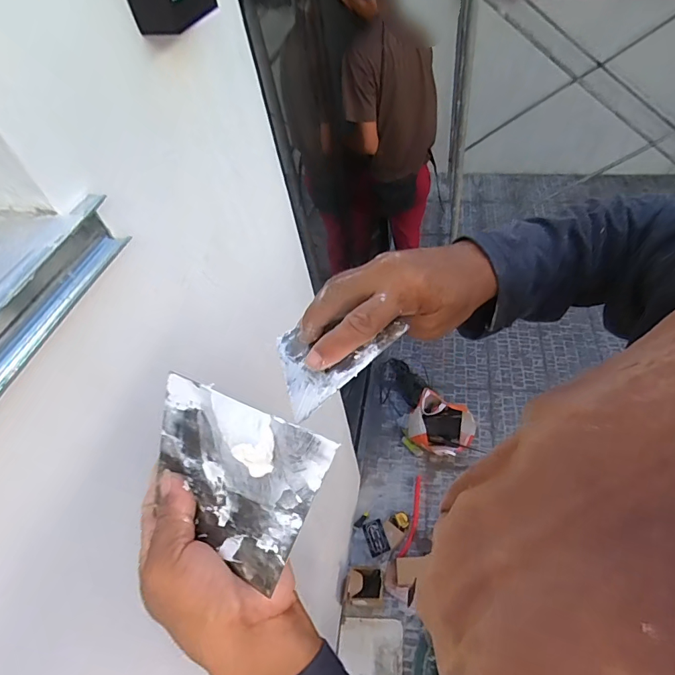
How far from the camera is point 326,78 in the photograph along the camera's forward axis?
162.1 cm

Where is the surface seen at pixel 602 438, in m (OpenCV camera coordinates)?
(0.163, 0.062, 0.244)

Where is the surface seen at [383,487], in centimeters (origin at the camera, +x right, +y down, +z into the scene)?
(24.3, 75.7, 212.9)

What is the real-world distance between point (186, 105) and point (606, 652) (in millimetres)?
659

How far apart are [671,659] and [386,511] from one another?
6.770 feet

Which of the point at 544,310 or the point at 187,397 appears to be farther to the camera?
the point at 544,310

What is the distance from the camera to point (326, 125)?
182.0 cm

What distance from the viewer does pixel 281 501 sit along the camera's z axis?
0.246m

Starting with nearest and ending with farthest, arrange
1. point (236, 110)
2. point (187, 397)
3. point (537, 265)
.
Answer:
point (187, 397) < point (537, 265) < point (236, 110)

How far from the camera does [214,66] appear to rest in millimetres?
639

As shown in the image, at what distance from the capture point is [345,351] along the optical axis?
28.8 centimetres

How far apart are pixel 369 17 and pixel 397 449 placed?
6.430 feet

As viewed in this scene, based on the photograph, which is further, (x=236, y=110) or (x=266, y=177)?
(x=266, y=177)

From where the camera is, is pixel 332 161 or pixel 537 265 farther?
pixel 332 161

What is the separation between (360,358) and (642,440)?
0.557ft

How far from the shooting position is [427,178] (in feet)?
7.669

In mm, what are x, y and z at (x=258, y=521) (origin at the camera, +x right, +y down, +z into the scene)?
(-44, 107, 255)

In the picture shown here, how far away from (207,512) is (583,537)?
22.6cm

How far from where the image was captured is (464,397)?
248.4 cm

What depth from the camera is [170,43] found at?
20.01 inches

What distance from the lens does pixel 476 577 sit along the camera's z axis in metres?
0.318

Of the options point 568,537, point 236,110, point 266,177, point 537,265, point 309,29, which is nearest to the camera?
point 568,537

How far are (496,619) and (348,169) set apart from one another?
2.035 meters
